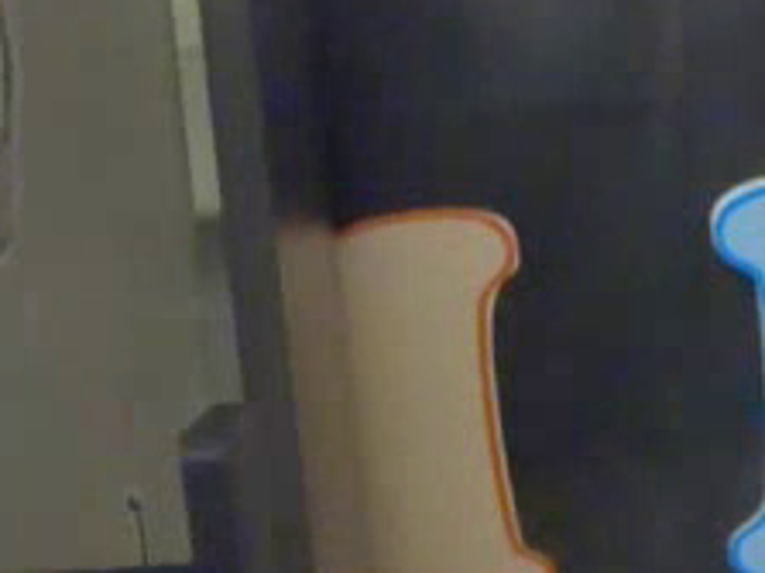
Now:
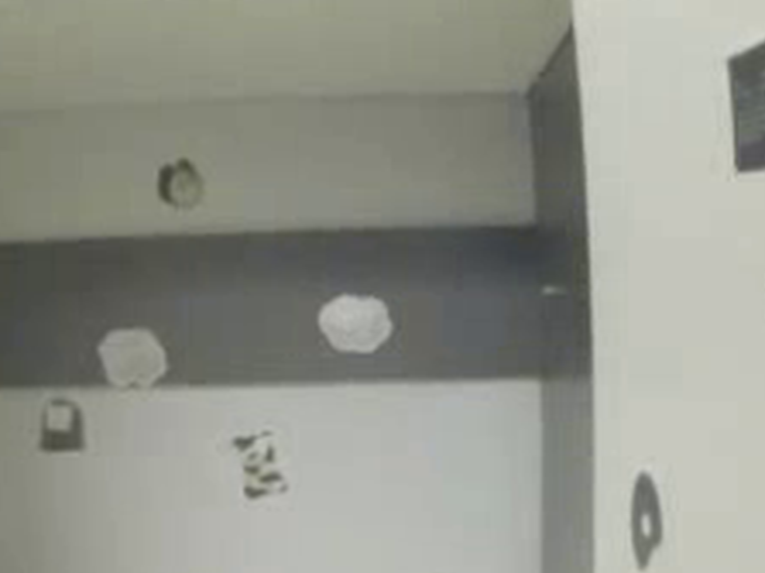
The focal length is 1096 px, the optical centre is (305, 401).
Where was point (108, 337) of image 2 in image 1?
out of view
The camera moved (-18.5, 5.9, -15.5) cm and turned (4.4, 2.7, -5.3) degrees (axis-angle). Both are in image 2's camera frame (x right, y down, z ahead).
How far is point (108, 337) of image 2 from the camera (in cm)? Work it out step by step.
Same point in image 1: out of view, so can't triangulate
Depth ≈ 79.0 cm
